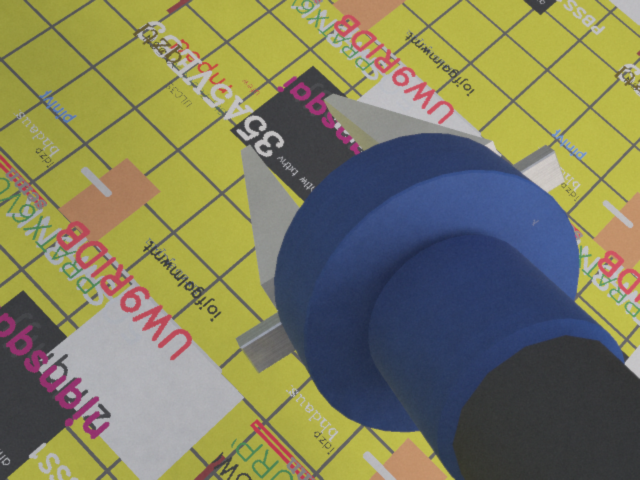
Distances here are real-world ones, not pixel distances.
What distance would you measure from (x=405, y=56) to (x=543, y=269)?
330mm

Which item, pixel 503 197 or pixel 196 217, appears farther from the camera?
pixel 196 217

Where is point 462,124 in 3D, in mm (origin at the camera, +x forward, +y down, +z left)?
(554, -70, -86)

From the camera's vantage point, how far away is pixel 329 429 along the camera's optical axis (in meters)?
0.47

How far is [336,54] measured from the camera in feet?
1.83

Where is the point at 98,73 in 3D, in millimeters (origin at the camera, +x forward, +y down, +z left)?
(526, -95, 127)

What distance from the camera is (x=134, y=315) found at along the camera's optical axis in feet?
1.55

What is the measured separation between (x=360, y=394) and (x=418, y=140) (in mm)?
73

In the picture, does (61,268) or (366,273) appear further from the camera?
(61,268)

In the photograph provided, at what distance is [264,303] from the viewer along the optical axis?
486mm

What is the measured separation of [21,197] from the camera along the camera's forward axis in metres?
0.49

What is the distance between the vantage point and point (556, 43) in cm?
59.1

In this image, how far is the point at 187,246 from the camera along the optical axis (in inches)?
19.37

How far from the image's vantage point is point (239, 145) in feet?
1.71

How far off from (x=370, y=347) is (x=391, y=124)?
102mm

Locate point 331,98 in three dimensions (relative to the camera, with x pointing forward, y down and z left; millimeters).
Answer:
(370, -57, -5)

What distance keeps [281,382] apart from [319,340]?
0.23 metres

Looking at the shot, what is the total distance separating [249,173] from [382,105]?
220 millimetres

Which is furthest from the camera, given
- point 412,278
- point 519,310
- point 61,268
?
point 61,268

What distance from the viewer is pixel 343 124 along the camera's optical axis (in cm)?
36.3

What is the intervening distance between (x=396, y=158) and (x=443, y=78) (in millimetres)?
332

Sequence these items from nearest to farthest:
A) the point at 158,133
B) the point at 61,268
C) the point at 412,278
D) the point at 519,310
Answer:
the point at 519,310 < the point at 412,278 < the point at 61,268 < the point at 158,133
